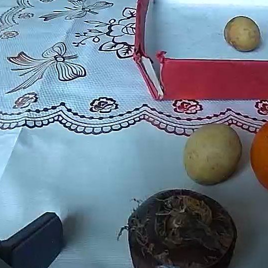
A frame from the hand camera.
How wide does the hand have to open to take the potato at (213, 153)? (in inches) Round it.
roughly 1 inch
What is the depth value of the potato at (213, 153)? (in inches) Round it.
roughly 7 inches
